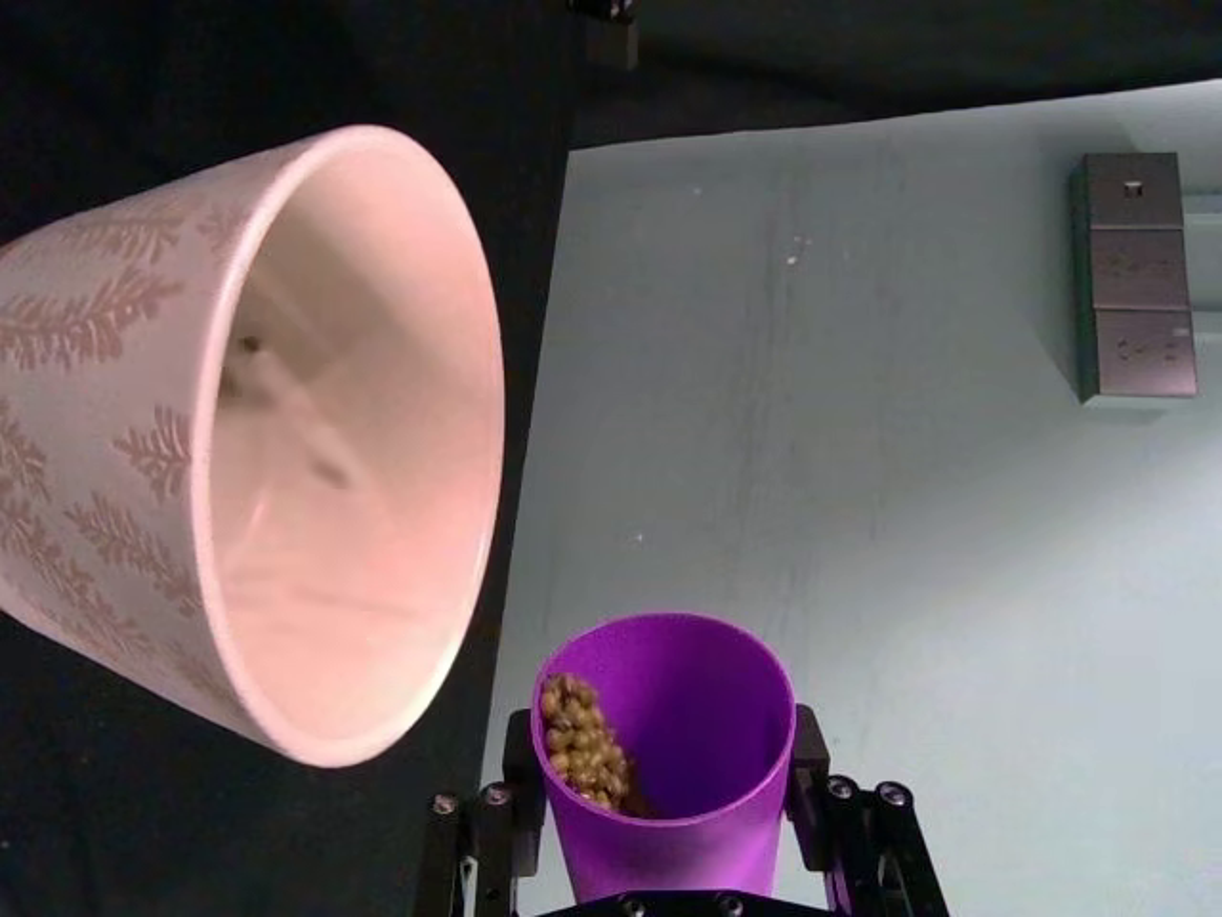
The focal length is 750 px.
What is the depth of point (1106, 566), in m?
0.701
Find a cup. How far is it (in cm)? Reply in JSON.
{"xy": [252, 386], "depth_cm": 21.4}
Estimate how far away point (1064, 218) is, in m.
0.787
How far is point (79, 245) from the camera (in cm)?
12.9
